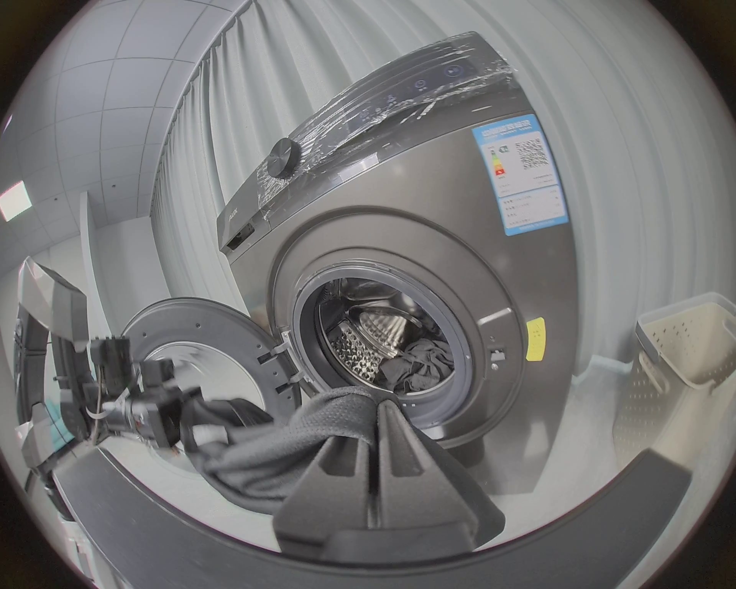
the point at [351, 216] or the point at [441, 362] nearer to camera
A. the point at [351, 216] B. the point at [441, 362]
A
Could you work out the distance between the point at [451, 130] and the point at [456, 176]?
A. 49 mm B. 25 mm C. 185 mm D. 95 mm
A
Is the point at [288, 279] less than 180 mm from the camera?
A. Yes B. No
B
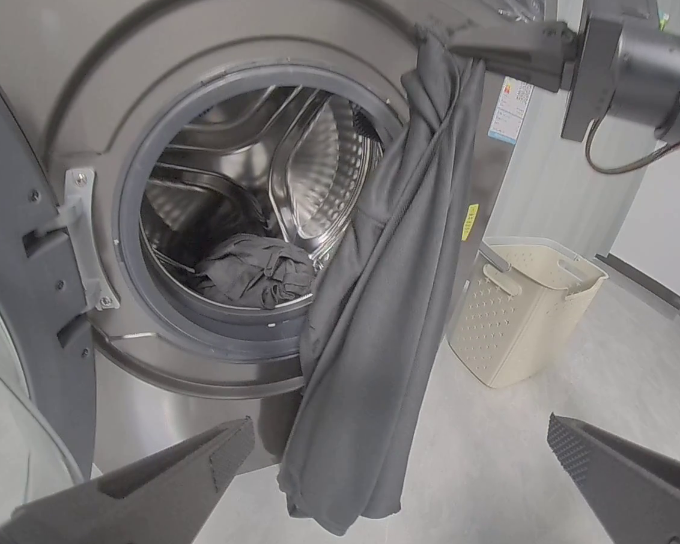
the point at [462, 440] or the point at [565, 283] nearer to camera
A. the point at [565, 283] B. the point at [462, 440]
B
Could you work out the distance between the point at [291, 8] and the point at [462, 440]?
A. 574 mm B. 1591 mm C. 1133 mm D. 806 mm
D
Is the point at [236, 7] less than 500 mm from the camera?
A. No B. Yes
B
